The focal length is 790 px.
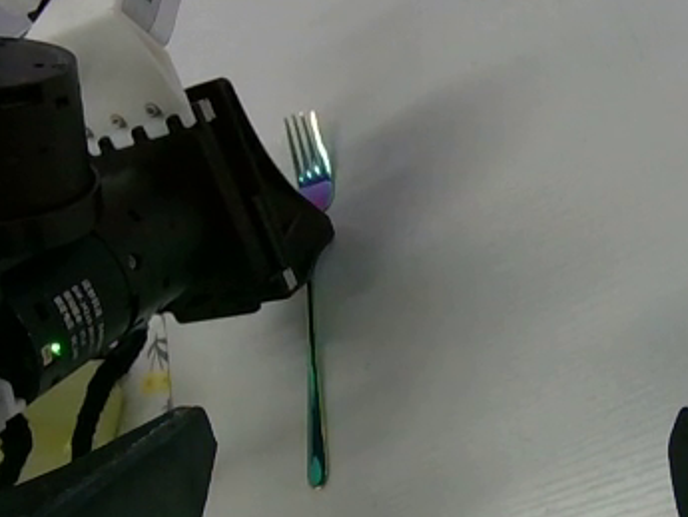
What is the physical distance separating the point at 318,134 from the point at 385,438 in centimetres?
18.9

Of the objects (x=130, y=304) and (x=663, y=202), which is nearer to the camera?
(x=130, y=304)

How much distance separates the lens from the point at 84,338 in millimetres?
275

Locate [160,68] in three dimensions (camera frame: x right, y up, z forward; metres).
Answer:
(-0.068, 0.071, 0.312)

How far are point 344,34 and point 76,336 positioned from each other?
0.288m

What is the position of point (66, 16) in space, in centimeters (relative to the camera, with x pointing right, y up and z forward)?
(-10.0, 8.7, 30.4)

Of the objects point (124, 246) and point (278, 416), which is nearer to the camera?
point (124, 246)

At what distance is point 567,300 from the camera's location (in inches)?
13.56

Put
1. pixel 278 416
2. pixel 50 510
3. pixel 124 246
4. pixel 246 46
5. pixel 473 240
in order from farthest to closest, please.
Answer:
1. pixel 246 46
2. pixel 278 416
3. pixel 473 240
4. pixel 124 246
5. pixel 50 510

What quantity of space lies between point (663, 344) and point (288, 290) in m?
0.162

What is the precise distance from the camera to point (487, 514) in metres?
0.330

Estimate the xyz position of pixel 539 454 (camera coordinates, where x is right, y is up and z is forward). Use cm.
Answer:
(8.4, -8.4, 32.6)

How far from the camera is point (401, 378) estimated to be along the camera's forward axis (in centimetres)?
37.9

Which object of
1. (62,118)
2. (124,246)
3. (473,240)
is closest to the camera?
(62,118)

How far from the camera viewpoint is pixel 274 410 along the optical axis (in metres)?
0.416

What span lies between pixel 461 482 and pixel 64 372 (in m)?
0.172

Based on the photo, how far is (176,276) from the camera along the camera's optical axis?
1.042 ft

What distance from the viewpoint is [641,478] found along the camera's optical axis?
29.8 centimetres

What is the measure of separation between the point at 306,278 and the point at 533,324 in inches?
4.51

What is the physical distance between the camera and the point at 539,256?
36.1cm

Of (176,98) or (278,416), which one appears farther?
(278,416)

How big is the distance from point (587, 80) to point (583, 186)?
0.057 meters

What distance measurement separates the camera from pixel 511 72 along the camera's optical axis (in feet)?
1.341
